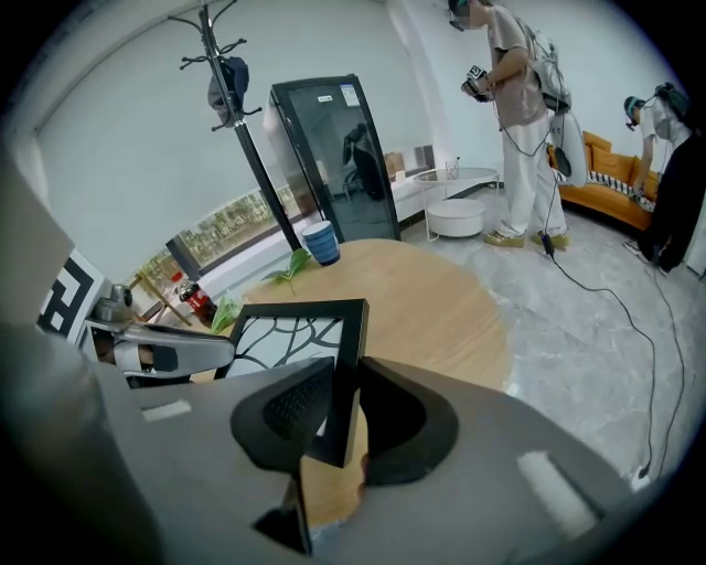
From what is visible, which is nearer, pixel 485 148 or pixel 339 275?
pixel 339 275

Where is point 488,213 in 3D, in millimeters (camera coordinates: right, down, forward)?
(1202, -540, 1170)

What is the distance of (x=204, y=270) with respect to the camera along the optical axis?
98.5 cm

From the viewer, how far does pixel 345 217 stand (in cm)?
67.6

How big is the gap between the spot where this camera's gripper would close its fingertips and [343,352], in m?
0.004

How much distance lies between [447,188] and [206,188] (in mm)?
1971

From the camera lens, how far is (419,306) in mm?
220

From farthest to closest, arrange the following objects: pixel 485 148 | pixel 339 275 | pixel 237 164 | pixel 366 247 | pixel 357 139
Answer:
pixel 485 148 > pixel 237 164 > pixel 357 139 > pixel 366 247 > pixel 339 275

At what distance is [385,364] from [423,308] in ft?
0.495

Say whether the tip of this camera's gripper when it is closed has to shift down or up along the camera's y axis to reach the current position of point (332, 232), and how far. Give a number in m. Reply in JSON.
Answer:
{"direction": "up", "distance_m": 0.147}

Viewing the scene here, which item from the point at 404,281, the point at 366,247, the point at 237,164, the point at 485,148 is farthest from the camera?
the point at 485,148

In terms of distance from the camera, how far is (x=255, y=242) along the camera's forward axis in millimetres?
1090

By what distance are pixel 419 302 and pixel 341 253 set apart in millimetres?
247

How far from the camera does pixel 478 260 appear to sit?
2.611 ft

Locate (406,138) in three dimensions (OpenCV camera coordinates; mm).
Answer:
(490, -1207, 1188)

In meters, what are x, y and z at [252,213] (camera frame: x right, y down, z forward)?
(-0.690, -0.429, 1.025)

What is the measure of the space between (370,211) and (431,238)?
61.5 cm

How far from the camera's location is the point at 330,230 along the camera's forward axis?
35.1 centimetres

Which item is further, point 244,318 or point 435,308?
point 435,308

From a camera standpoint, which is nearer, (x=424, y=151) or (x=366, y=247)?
(x=366, y=247)

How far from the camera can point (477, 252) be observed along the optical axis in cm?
84.9

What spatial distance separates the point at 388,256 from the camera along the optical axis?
34.0cm

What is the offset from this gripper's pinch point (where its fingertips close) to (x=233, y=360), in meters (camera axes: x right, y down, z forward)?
(-0.103, 0.027, 0.020)

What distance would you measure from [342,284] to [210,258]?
122.3 centimetres

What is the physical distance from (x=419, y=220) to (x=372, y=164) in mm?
935

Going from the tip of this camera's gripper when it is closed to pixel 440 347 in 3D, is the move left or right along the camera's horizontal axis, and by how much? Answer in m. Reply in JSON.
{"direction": "right", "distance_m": 0.108}

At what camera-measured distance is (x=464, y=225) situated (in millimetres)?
893
